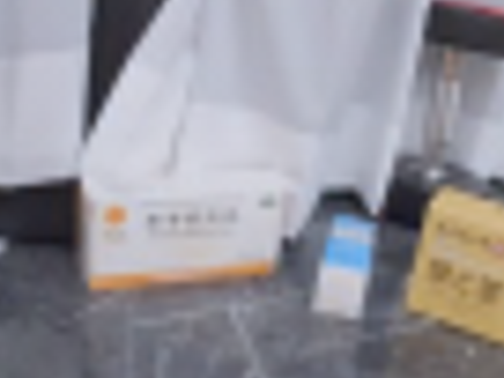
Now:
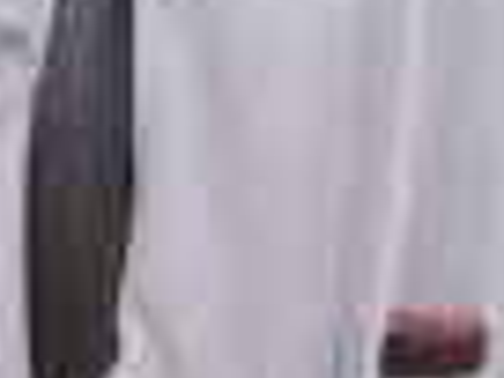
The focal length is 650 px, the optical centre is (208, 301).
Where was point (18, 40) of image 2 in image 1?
out of view
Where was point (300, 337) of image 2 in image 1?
out of view
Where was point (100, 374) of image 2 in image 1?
out of view
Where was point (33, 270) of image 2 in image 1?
out of view
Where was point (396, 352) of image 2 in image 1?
[442, 21]
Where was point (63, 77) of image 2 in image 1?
out of view
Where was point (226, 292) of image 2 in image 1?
out of view
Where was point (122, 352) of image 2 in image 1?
out of view
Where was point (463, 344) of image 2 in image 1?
out of view
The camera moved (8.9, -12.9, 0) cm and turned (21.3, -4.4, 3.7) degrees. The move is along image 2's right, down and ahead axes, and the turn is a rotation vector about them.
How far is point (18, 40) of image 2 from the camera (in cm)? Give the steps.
Match in image 1: out of view, so can't triangulate
Depth: about 48.5 cm
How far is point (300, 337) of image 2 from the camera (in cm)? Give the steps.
Match in image 1: out of view, so can't triangulate
Depth: about 56.8 cm
